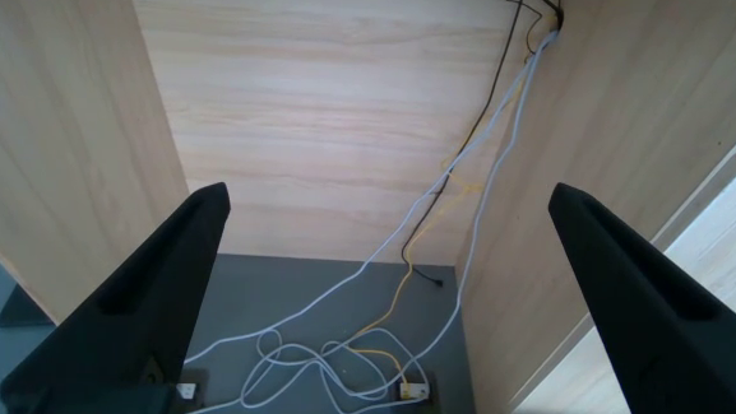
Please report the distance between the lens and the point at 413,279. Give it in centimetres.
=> 123.9 cm
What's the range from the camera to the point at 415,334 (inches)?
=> 44.7 in
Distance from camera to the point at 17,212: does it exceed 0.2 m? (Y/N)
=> Y
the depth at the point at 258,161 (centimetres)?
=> 102.6 cm
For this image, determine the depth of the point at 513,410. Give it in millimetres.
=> 840 mm
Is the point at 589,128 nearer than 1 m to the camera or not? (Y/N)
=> Y
